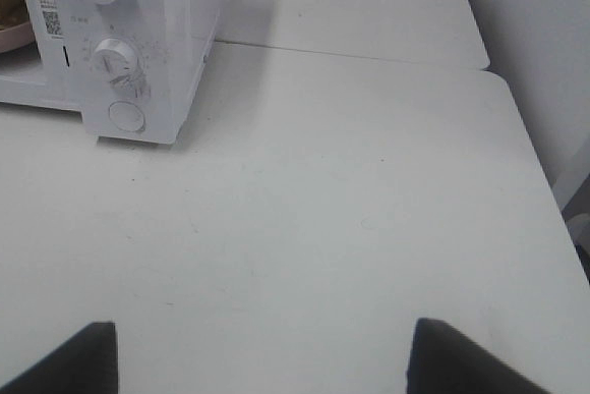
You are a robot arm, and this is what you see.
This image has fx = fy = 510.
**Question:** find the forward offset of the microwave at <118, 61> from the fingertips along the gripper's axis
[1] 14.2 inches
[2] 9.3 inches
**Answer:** [1] 14.2 inches

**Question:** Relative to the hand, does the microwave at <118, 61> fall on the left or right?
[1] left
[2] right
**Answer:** [1] left

